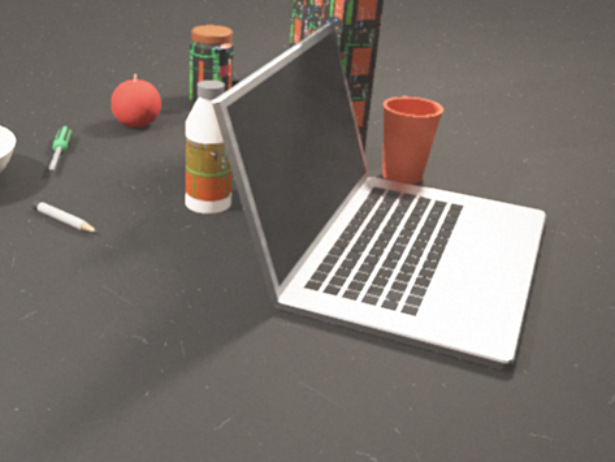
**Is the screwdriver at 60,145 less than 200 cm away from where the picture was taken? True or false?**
True

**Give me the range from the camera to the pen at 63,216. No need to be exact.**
It's roughly 87 cm from the lens.

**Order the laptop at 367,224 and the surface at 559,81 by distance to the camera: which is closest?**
The closer one is the laptop at 367,224.

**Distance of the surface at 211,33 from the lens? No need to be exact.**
Approximately 121 cm.

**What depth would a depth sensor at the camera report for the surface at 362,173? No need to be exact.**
100 cm.

